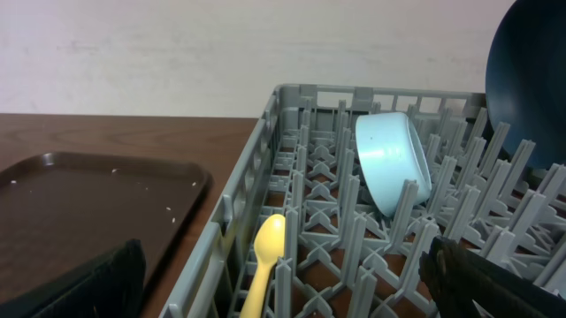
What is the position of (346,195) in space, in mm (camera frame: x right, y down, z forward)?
(63, 37, 277)

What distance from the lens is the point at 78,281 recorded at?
0.06 metres

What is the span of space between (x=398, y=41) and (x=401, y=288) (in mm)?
451

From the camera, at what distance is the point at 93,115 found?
0.63 metres

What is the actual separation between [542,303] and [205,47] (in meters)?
0.58

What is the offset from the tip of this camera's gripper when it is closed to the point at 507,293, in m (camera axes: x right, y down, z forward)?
(0.051, -0.005, -0.032)

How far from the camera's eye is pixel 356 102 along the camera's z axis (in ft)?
1.63

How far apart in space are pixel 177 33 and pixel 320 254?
1.585 ft

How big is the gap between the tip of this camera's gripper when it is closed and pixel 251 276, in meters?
0.20

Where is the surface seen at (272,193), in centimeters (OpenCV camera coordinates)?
(-1.0, 4.9, 38.9)

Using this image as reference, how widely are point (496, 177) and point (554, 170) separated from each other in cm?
5.8

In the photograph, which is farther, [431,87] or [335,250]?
[431,87]

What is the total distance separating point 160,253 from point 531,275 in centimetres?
36.6

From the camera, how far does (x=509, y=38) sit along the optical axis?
0.39 metres

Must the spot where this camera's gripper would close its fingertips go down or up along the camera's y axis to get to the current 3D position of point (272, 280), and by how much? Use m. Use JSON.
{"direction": "down", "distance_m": 0.076}

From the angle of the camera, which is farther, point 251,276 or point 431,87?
point 431,87

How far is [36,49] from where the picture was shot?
1.860ft

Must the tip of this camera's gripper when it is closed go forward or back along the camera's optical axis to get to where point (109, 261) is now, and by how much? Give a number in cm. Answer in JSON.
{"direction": "back", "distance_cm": 2.1}

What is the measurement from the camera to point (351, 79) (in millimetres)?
571

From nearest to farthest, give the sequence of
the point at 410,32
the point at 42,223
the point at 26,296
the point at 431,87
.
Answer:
the point at 26,296 < the point at 42,223 < the point at 410,32 < the point at 431,87

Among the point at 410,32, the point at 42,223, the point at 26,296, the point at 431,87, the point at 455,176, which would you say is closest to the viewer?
the point at 26,296

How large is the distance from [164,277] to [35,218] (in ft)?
0.65

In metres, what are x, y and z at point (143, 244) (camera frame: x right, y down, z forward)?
(-0.151, 0.096, 0.315)

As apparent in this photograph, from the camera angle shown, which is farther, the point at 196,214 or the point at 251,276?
the point at 196,214

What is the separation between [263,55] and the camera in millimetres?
556

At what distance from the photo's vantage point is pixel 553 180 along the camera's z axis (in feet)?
0.98

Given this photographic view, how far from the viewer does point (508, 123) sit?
40.8 centimetres
